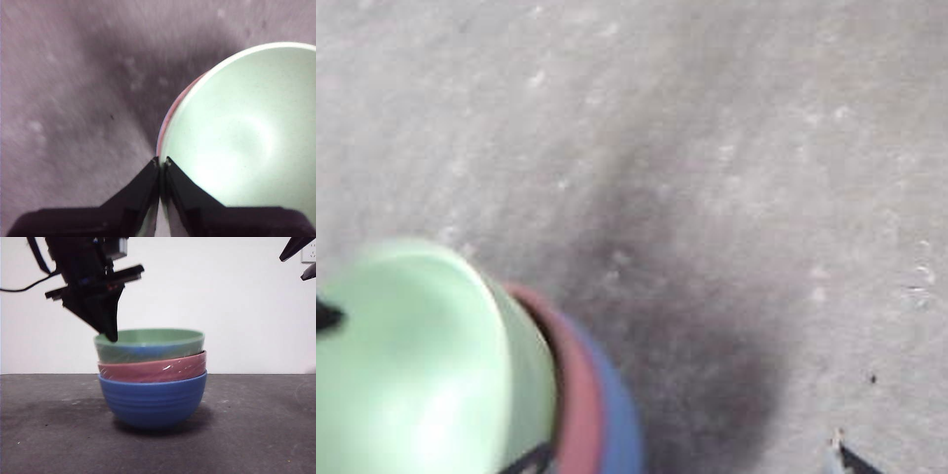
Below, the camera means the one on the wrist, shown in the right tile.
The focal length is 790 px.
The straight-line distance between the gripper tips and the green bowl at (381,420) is 25 cm.
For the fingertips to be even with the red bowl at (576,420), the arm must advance 14 cm.
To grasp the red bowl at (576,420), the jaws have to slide left.
